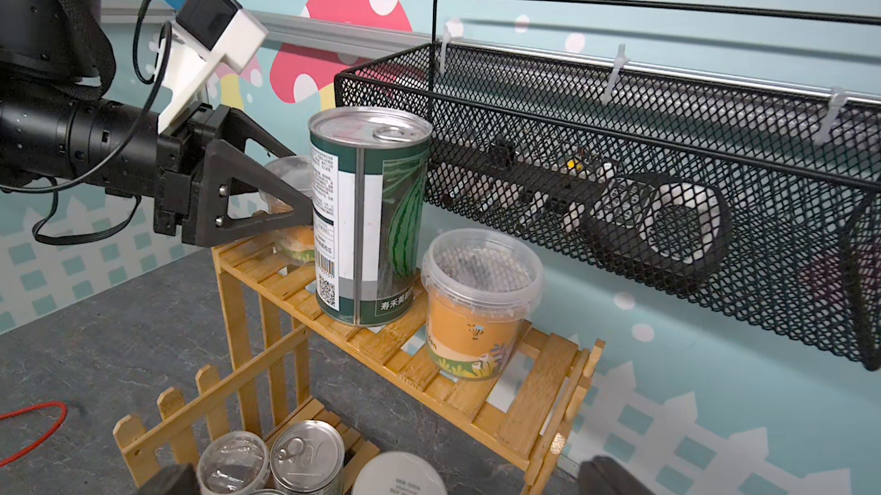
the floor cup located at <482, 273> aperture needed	0.059 m
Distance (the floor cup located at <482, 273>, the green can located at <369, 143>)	0.093 m
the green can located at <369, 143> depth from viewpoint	0.220 m
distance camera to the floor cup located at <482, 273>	0.233 m
